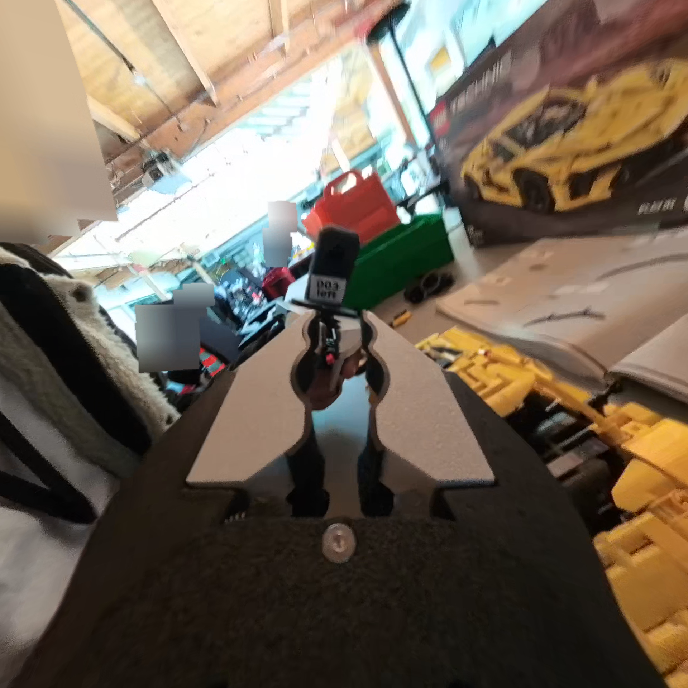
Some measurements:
> how far is the point at (625,259) from the instruction booklet seen at (581,316) in real life
A rough figure will do.
Straight line: 11 centimetres.
> What's the spatial distance between the bright metal screw seen at (338,546) and the point at (215,116)? A rough figure will do.
approx 560 centimetres
> Okay, how far behind the bright metal screw seen at (338,546) does the instruction booklet seen at (581,316) sit? A rough figure will do.
Approximately 19 centimetres.
> what depth is the point at (513,193) at
A rough figure will do.
The point at (513,193) sits about 45 centimetres away.
> Please tell me the depth of the point at (578,286) as seen from the camera. A rough figure will do.
Approximately 30 centimetres.
> distance from camera to the point at (215,116)? A rough figure will do.
416 centimetres or so.
> Is the point at (386,35) more than 200 centimetres from where the picture was taken?
yep
> How far away from the viewer does the point at (625,259) sit? A rough figure will do.
It's about 29 centimetres away.
